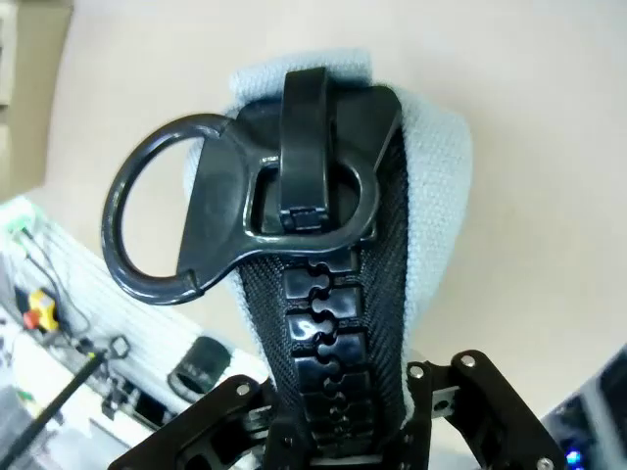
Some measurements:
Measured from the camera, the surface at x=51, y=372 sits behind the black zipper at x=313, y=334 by 26 inches.
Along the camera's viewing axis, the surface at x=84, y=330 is 28 inches out.
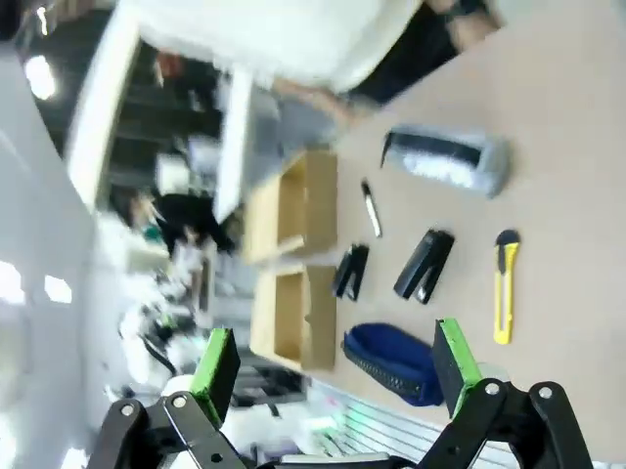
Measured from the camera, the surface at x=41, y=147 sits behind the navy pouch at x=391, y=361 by 87 inches.
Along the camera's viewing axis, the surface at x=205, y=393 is 4 inches out.
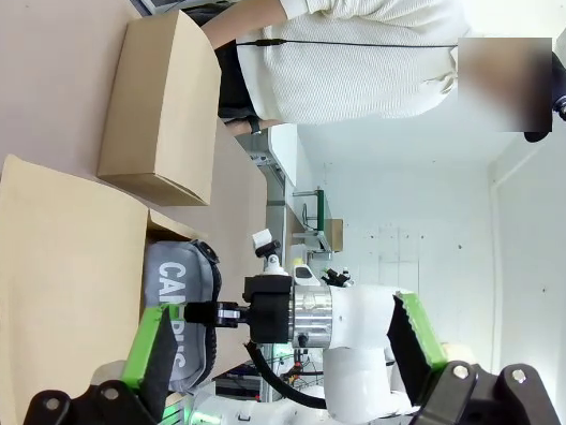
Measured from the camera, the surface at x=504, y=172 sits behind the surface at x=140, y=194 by 99 inches.
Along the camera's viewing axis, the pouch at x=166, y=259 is 20 inches out.
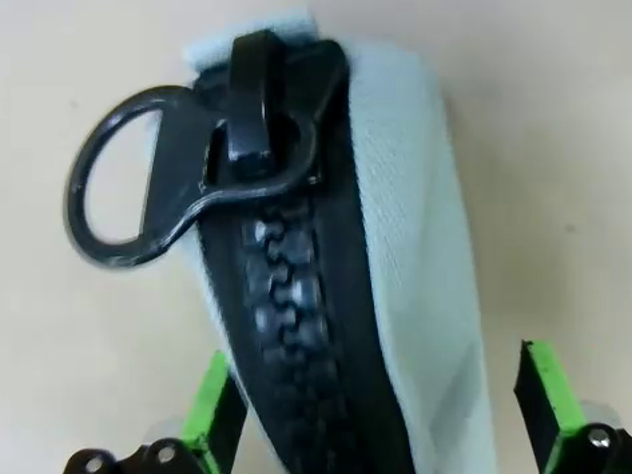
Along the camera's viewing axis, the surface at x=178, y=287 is 8 inches out.
